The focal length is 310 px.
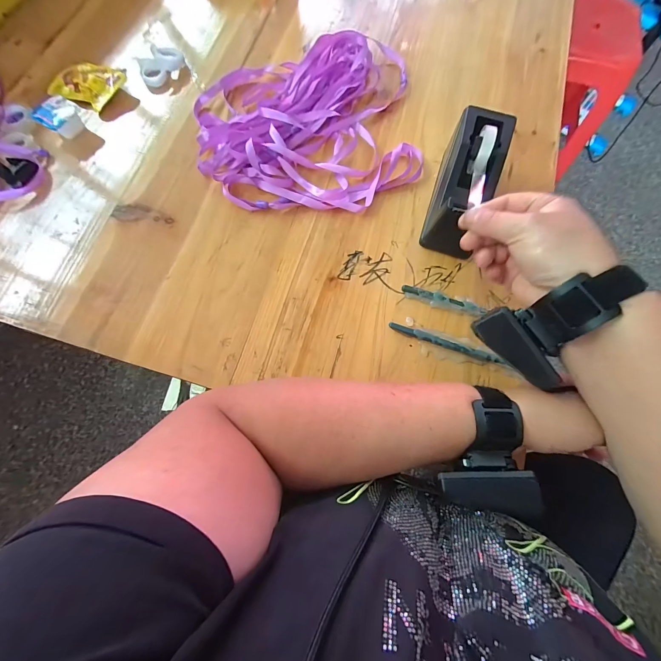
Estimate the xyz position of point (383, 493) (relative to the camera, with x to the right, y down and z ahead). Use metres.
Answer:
(0.041, 0.128, 0.243)

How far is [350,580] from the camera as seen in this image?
6.49 inches

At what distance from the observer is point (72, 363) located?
1.052 meters

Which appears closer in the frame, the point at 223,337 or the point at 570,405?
the point at 570,405

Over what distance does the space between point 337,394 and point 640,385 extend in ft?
0.645

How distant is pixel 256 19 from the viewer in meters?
0.486

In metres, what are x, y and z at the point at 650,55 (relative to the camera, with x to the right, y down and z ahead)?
(1.067, -0.919, 1.031)

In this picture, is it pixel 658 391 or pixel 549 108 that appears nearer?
pixel 658 391

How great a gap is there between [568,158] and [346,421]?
52.94 inches

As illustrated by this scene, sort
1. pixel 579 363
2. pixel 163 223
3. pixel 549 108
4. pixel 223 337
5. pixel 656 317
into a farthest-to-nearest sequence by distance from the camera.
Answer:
pixel 549 108
pixel 163 223
pixel 223 337
pixel 579 363
pixel 656 317

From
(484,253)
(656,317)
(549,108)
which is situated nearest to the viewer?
(656,317)

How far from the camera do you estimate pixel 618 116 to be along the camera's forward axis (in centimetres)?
138.9

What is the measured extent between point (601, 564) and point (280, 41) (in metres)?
0.906

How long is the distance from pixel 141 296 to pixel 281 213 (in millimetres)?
186

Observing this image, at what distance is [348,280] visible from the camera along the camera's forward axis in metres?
0.349

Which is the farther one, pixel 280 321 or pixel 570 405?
pixel 280 321

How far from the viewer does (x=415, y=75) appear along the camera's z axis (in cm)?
45.2

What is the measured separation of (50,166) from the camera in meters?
0.392

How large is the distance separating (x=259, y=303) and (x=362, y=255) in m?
0.130

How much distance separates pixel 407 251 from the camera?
1.186ft

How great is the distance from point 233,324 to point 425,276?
22.1 centimetres

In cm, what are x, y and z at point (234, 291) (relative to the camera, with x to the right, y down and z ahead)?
(-10.7, -4.3, 34.3)

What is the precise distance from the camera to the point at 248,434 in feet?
0.745
